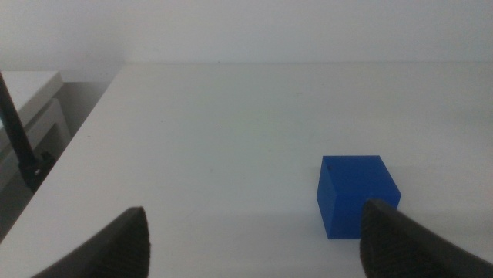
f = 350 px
[request] To get the blue cube at x=357, y=181 out of the picture by the longest sideways route, do I slide it right or left?
[reply] left
[request] Does the blue cube at x=357, y=181 lie within pixel columns width / 2 to width?
[reply] yes
